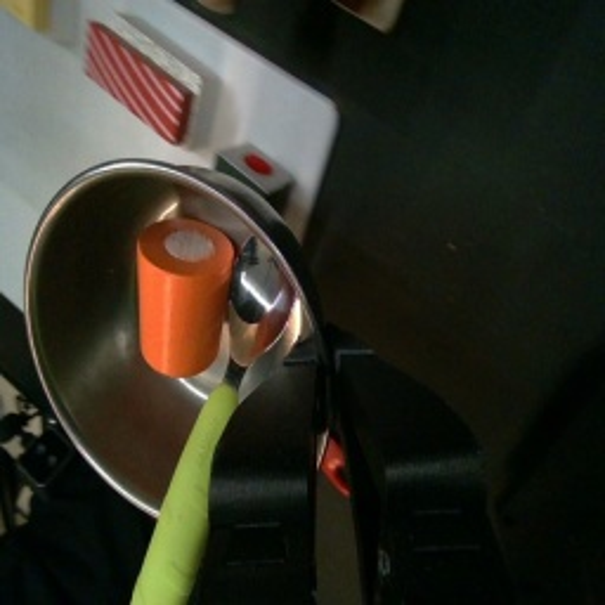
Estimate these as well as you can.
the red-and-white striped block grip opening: 29 millimeters
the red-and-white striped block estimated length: 73 millimeters
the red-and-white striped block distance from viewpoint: 220 millimeters
